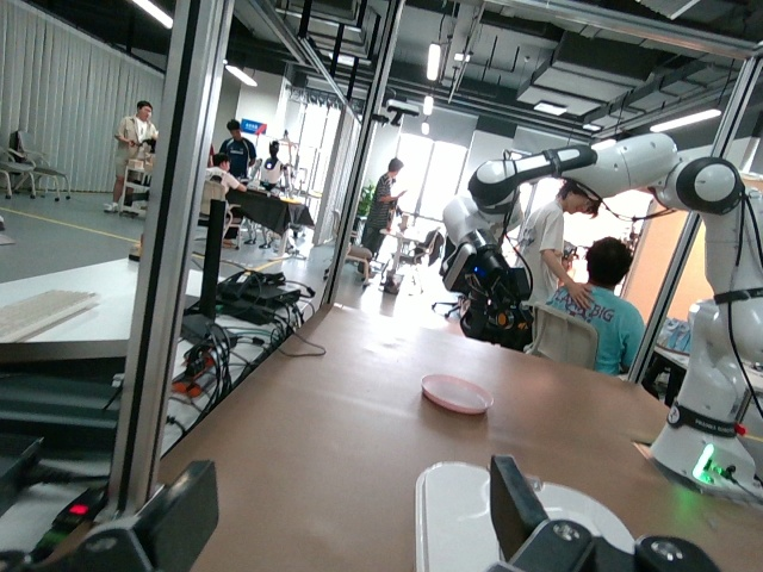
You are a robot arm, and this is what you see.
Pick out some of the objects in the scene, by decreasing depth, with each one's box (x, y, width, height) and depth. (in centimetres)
- pink plate: [422, 374, 72, 41]; 113.9 cm
- white keyboard: [0, 290, 97, 53]; 97.7 cm

